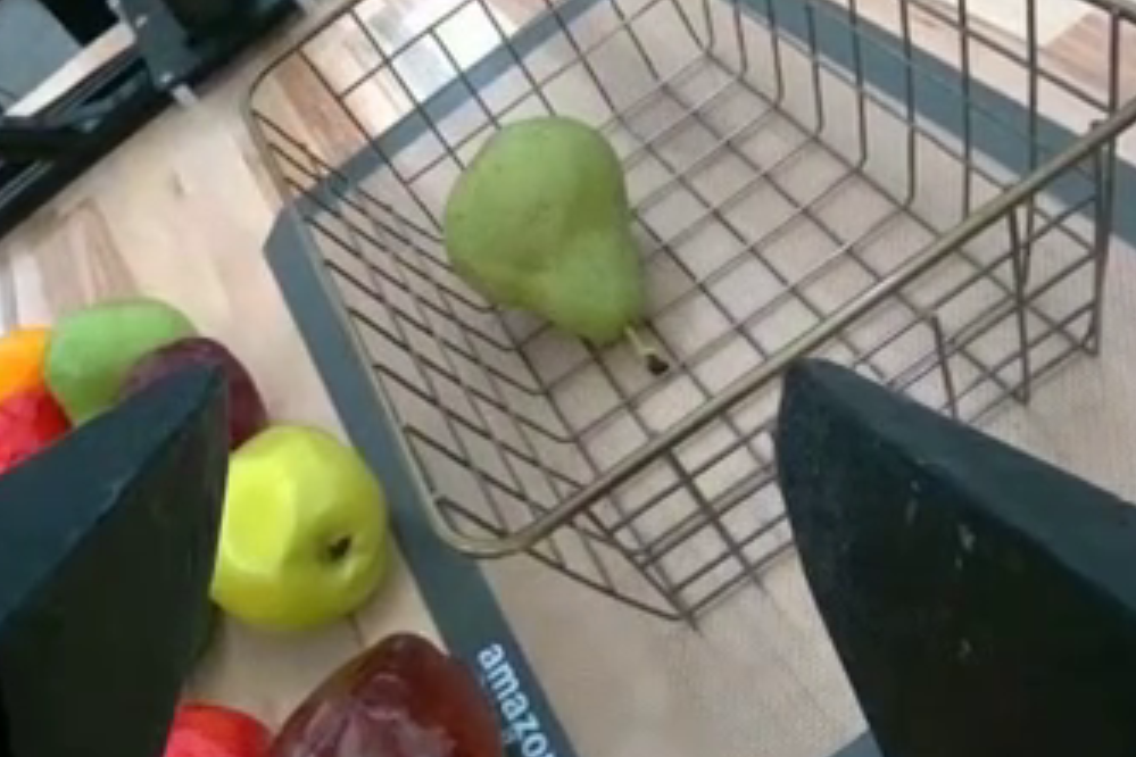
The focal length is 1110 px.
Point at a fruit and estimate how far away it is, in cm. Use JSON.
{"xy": [305, 543], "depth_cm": 40.2}
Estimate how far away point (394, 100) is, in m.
0.65
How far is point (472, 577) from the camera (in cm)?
41.1
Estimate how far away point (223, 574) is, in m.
0.40
